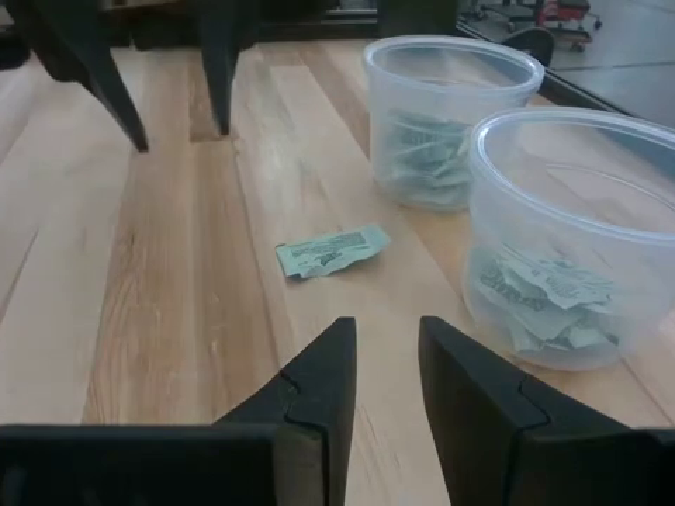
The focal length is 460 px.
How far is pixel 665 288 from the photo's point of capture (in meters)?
0.16

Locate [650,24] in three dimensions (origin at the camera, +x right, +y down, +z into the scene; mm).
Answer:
(2616, -1911, 3792)

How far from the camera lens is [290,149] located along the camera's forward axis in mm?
371

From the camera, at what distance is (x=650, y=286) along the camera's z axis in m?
0.16

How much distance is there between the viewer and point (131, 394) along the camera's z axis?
0.627 feet

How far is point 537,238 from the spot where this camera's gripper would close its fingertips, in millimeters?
84

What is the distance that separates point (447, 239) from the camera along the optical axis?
0.928 feet

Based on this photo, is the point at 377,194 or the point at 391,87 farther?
the point at 377,194

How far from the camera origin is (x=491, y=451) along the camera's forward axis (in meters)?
0.07

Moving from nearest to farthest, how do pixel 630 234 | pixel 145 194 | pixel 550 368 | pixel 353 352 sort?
pixel 353 352 < pixel 630 234 < pixel 550 368 < pixel 145 194

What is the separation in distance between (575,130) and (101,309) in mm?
245

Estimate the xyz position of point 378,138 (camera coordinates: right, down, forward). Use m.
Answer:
(0.027, -0.073, 0.295)

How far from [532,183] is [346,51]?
1.436 ft

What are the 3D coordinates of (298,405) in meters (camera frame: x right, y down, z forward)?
(-0.005, 0.021, 0.065)

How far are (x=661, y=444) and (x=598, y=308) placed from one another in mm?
155

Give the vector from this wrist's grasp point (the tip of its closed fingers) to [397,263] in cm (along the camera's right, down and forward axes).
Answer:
(2.2, -1.3, 15.5)

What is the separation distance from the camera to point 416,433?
18.1 centimetres

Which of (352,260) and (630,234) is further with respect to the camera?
(352,260)

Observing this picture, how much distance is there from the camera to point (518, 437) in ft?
0.19

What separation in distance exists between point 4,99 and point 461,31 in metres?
0.54

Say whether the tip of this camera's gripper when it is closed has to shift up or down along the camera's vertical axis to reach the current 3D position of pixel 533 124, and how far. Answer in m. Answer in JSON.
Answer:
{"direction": "up", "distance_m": 0.079}

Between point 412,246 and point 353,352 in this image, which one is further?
point 412,246

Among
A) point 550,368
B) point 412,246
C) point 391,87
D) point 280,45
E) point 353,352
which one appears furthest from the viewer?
point 280,45

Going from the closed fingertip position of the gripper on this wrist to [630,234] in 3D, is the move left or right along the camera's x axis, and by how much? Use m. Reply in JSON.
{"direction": "right", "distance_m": 0.079}

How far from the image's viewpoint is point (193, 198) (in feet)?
1.01

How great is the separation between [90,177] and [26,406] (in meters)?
0.19

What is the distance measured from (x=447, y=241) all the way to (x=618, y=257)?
13.5 cm
